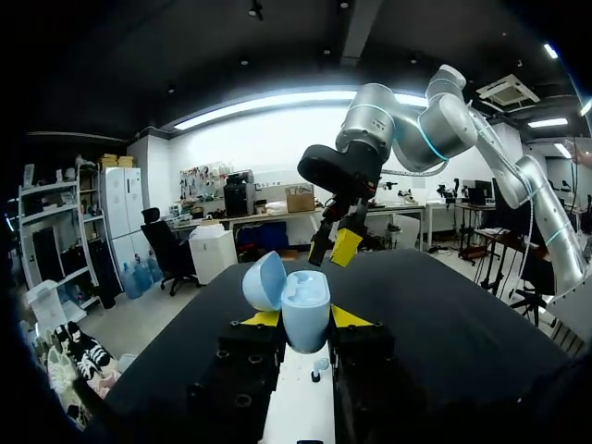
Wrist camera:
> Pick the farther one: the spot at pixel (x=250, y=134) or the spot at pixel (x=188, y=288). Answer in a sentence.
Of the spot at pixel (x=250, y=134) and the spot at pixel (x=188, y=288), the more distant from the viewpoint is the spot at pixel (x=250, y=134).
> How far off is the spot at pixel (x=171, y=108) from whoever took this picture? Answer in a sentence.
The camera sees the spot at pixel (x=171, y=108) at a depth of 2.30 m.
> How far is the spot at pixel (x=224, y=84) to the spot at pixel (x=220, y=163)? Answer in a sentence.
A straight line from the spot at pixel (x=224, y=84) to the spot at pixel (x=220, y=163) would be 1.41 m long.
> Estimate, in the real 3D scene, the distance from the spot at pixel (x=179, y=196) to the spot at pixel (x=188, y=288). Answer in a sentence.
The Euclidean distance from the spot at pixel (x=179, y=196) to the spot at pixel (x=188, y=288) measures 1.95 m.
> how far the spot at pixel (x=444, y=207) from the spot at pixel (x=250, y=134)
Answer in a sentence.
In the real scene, the spot at pixel (x=444, y=207) and the spot at pixel (x=250, y=134) are separated by 3.32 m, point to point.
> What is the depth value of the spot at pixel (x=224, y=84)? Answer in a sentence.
The camera sees the spot at pixel (x=224, y=84) at a depth of 2.27 m.
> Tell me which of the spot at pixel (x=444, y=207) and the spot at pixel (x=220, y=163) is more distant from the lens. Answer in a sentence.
Comparing the spot at pixel (x=220, y=163) and the spot at pixel (x=444, y=207), the more distant object is the spot at pixel (x=220, y=163).
